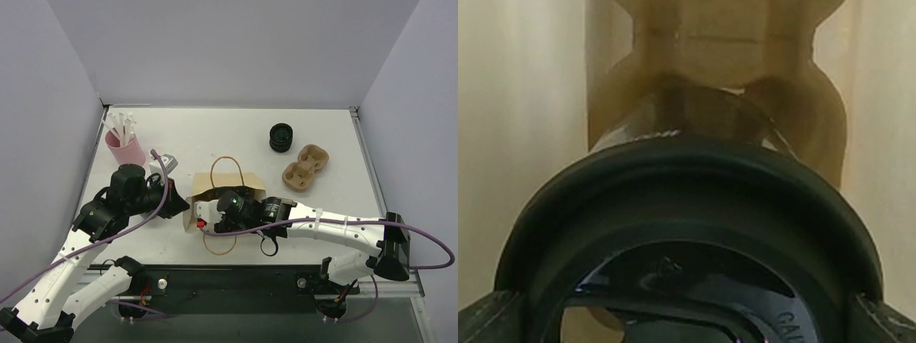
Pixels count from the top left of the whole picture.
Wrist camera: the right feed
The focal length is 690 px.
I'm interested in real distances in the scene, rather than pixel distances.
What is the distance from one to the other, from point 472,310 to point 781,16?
12.1 cm

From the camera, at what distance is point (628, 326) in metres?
0.138

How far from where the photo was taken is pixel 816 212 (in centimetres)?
13.4

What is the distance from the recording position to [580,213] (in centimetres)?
13.5

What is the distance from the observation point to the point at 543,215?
0.456 feet

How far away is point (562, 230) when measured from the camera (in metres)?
0.137

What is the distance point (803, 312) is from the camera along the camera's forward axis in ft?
0.413

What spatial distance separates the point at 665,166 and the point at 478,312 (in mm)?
43

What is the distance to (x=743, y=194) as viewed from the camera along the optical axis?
0.131 m

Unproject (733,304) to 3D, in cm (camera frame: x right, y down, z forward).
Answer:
(0.9, 2.5, 12.9)

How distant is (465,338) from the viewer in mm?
103

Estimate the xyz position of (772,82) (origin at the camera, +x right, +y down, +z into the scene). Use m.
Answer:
(0.025, -0.026, 0.201)

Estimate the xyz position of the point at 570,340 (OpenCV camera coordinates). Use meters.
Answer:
(-0.025, 0.036, 0.143)

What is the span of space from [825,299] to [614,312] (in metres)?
0.041

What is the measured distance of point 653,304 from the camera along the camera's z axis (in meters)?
0.130
